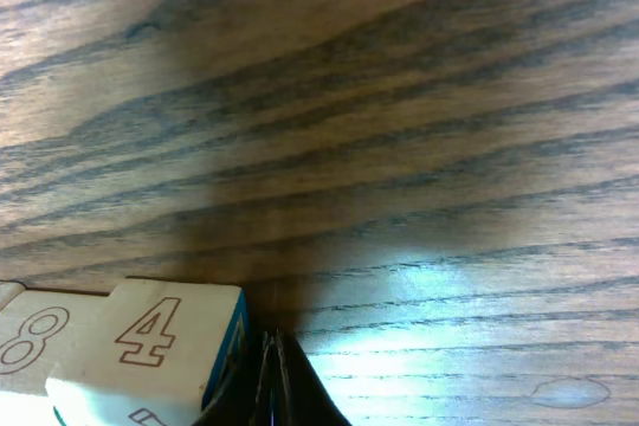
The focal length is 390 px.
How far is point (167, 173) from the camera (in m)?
0.077
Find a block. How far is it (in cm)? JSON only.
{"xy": [139, 376], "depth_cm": 7.2}
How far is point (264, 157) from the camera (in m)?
0.071
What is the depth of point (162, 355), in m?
0.075
